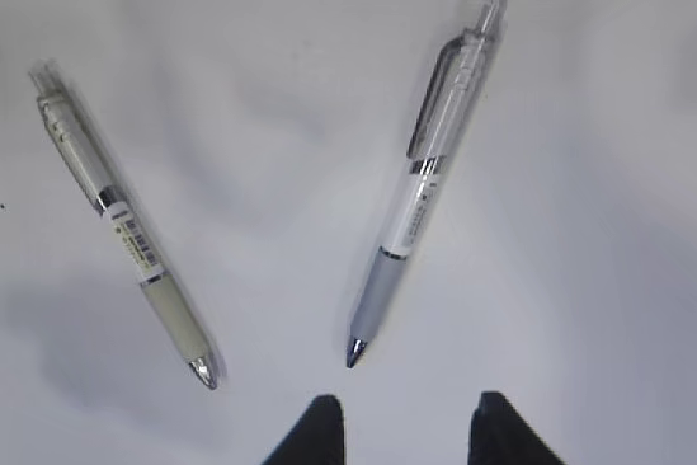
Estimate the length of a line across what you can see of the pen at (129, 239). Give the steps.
Real size ≈ 15.2 cm
Edge pixels: (34, 67), (212, 389)
Size in the image = √((212 - 34)² + (389 - 67)²) = 368 px
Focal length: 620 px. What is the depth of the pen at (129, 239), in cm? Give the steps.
Distance from the camera = focal length × real size / size in the image = 620 × 15.2 / 368 = 25.6 cm
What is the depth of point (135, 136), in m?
0.256
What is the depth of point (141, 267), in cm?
26.3
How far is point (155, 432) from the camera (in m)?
0.302
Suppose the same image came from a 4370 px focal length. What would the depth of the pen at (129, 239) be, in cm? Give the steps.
Distance from the camera = focal length × real size / size in the image = 4370 × 15.2 / 368 = 180.5 cm
